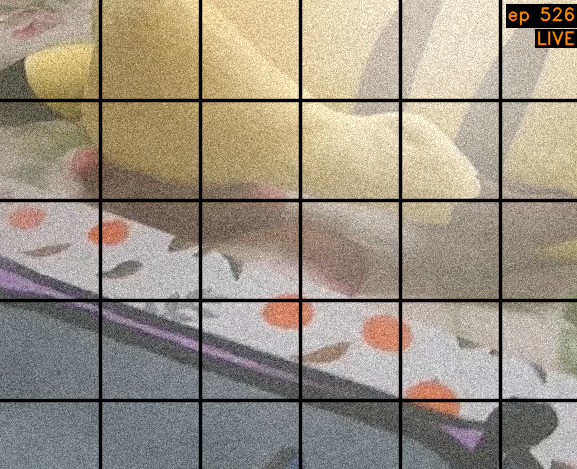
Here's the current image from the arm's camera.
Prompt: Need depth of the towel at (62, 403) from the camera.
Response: The camera is 20.0 cm from the towel at (62, 403).

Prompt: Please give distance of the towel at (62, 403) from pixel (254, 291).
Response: 10.4 cm

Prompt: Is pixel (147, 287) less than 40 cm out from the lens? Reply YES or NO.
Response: YES

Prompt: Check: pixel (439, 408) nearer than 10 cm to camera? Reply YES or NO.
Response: NO

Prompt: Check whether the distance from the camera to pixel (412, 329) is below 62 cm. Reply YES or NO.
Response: YES

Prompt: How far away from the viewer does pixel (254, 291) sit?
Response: 27.7 cm.

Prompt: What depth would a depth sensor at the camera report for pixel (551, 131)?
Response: 28.3 cm or so.

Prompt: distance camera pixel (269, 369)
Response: The camera is 23.0 cm from pixel (269, 369).

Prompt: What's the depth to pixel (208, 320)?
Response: That's 25.9 cm.

